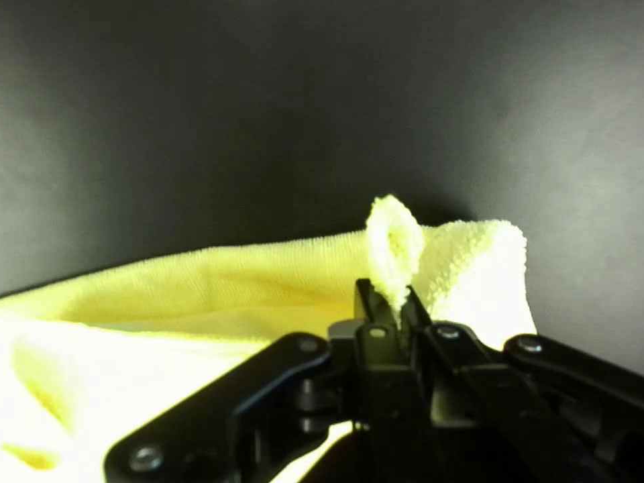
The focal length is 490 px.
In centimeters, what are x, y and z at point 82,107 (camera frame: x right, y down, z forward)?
(-11.8, -6.6, 23.6)

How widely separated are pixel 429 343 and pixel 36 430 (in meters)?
0.249

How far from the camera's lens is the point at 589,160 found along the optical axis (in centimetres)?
24.6

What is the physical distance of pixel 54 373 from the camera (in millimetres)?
255

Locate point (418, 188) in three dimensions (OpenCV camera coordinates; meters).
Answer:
(0.048, -0.026, 0.249)

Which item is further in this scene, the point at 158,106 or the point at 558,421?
the point at 158,106

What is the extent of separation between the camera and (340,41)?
23.0 centimetres

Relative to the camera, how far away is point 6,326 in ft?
0.828

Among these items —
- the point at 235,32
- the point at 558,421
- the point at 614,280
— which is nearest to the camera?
the point at 558,421

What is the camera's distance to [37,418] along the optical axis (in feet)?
0.874

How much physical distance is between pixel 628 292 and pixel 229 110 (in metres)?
0.225

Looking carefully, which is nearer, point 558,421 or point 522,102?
point 558,421

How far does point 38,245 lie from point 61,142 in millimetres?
57

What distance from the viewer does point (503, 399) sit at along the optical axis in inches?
3.76

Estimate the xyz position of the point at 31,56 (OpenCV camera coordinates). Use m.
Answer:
(-0.139, -0.089, 0.228)

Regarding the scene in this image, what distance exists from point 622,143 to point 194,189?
0.209 meters

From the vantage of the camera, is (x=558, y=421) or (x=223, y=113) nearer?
(x=558, y=421)

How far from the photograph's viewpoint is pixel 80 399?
0.849 feet

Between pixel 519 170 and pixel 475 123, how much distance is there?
3.2 centimetres

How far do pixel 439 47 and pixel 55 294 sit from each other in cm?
23.0

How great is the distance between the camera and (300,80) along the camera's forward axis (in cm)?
23.4

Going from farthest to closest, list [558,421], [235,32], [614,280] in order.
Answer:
[614,280]
[235,32]
[558,421]

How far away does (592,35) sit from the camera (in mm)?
231
